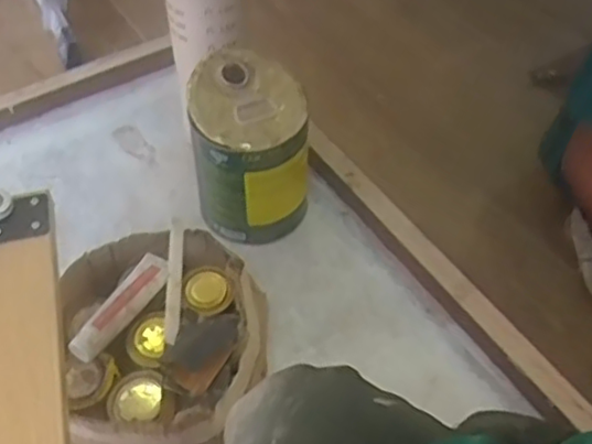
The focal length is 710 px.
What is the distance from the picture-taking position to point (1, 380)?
52.0cm

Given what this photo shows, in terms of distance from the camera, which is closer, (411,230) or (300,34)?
(411,230)

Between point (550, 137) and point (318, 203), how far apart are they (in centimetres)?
58.0

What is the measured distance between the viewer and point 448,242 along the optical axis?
1610mm

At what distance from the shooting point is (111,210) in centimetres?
108.1

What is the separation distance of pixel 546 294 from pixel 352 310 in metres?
0.67

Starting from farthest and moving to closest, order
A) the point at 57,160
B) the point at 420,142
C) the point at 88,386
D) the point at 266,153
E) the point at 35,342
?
the point at 420,142 > the point at 57,160 > the point at 266,153 > the point at 88,386 > the point at 35,342

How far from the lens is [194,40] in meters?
0.99

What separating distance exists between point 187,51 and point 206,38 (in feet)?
0.16

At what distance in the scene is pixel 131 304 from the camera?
2.814 ft

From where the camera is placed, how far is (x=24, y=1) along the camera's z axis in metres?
2.05

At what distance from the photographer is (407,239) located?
98.5 centimetres

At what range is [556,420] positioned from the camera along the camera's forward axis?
0.85 m

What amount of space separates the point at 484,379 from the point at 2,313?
1.954 ft

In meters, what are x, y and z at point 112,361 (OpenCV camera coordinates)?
(-0.210, 0.161, 0.824)

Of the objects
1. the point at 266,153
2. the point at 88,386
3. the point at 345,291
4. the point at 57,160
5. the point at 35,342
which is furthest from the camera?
the point at 57,160

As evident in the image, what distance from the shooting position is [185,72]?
105.1 cm

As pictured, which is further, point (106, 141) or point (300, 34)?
point (300, 34)

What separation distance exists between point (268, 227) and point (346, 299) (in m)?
0.15

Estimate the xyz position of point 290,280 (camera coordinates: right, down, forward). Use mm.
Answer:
(-8, 80, 986)

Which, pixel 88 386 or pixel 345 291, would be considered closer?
pixel 88 386

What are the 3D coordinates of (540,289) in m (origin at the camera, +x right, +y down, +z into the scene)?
(0.505, 0.138, 1.489)

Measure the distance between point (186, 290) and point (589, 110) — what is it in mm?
974
